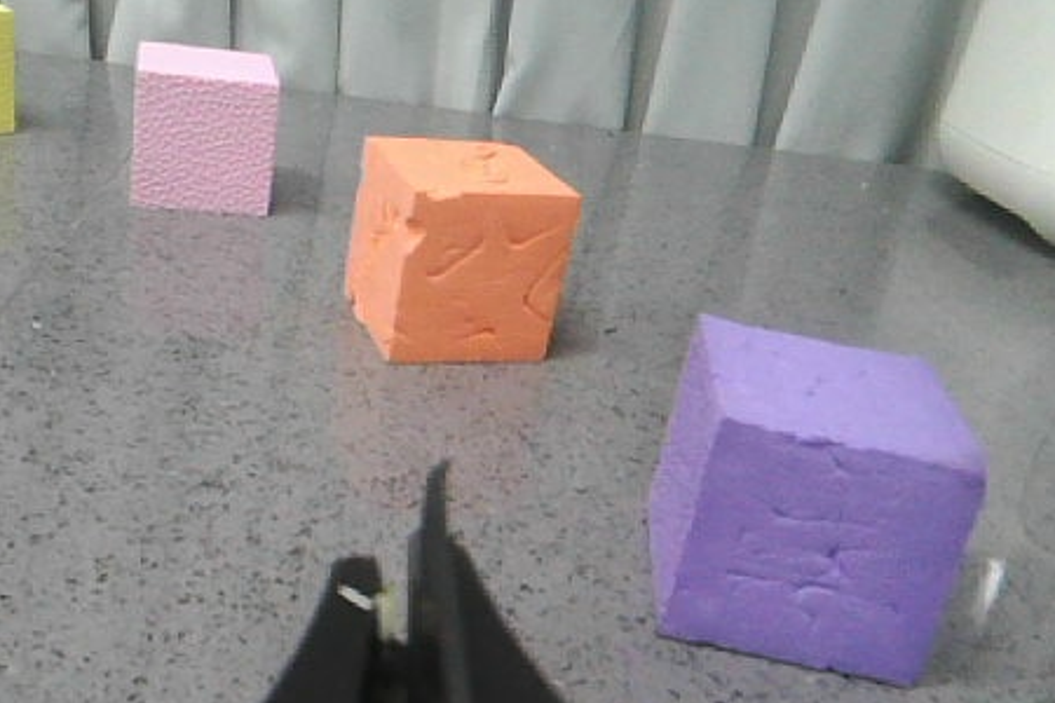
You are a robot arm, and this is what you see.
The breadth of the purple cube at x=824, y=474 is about 7.5cm.
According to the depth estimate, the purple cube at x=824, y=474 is 25.1cm from the camera.
